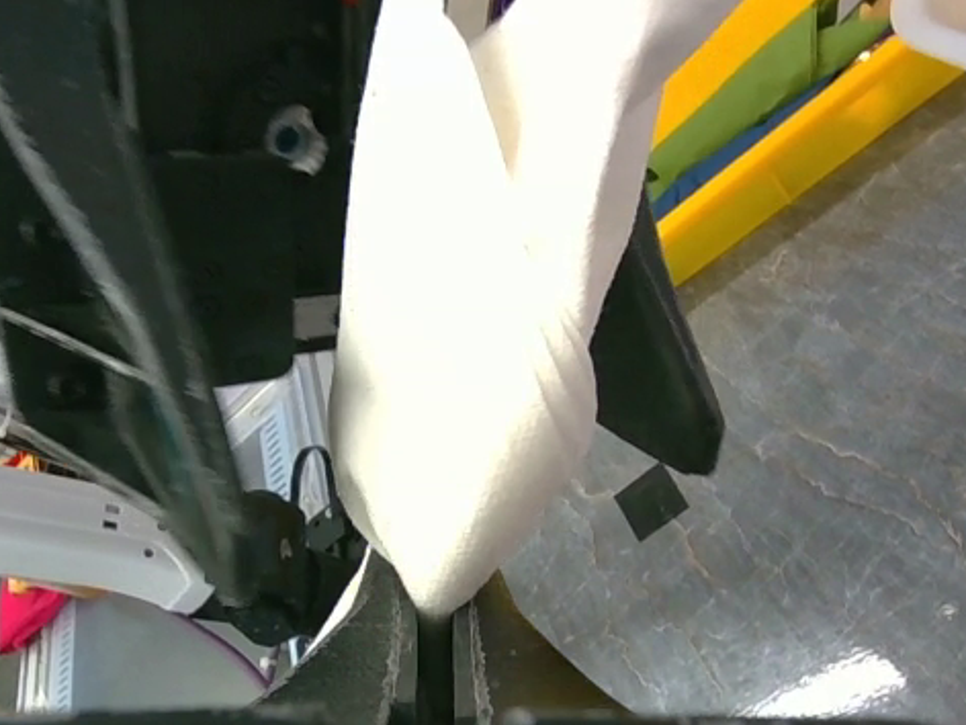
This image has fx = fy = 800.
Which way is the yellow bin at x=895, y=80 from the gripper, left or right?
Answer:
right
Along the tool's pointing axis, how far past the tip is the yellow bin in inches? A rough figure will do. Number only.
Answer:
14
